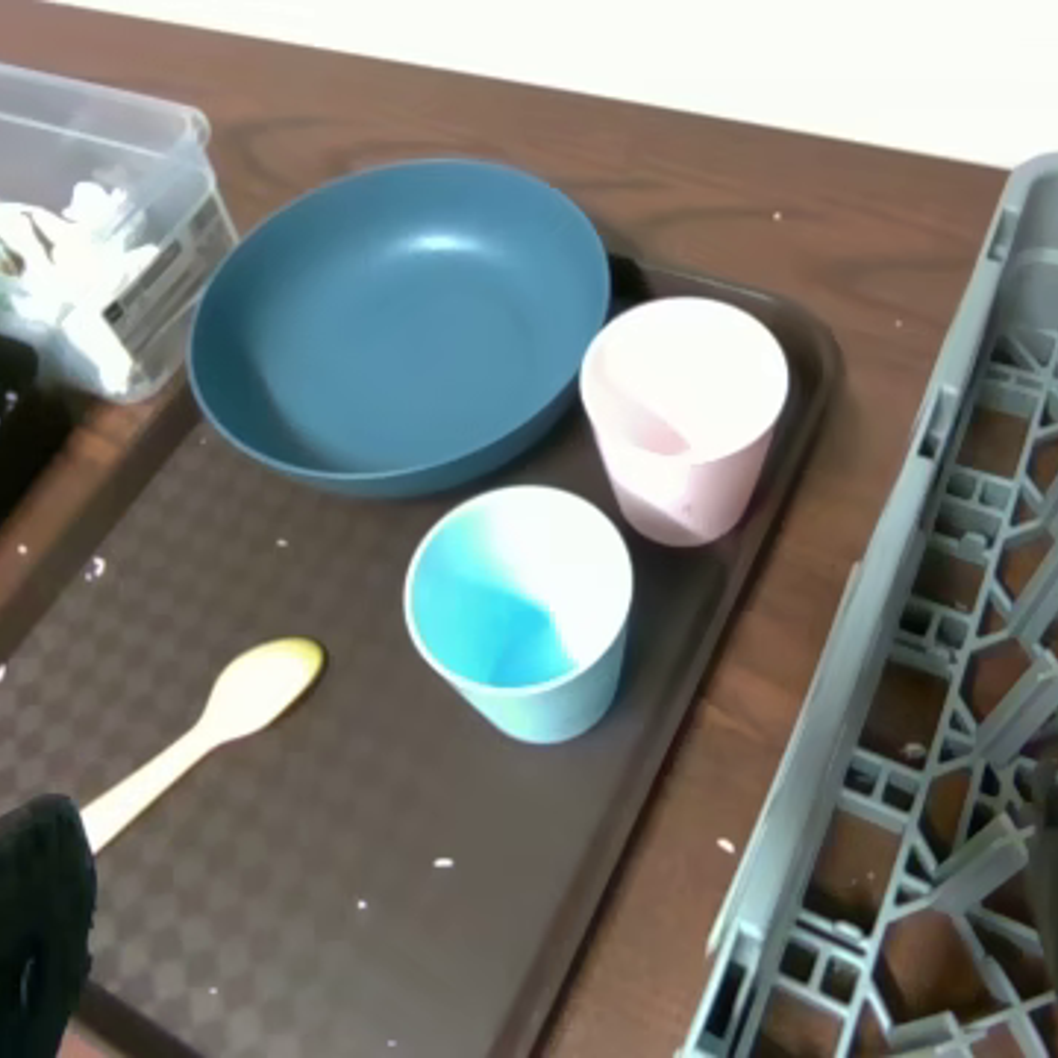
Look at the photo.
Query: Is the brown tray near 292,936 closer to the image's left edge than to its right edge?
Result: yes
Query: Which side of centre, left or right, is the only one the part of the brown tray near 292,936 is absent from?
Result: right
